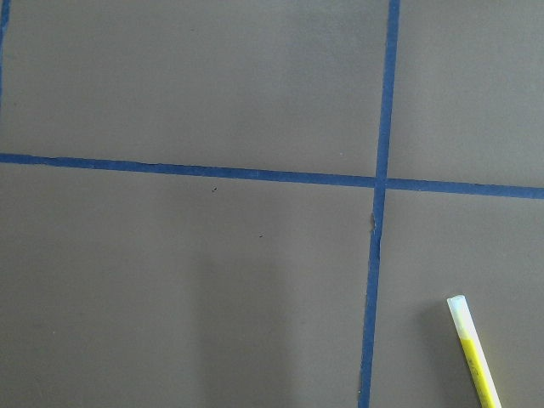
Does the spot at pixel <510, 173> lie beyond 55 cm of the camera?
no
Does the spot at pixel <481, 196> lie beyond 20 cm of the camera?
yes
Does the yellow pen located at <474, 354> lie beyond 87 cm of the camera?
no
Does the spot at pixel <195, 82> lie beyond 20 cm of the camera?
yes
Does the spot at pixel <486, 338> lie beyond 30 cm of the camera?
yes
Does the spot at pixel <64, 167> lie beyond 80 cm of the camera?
no
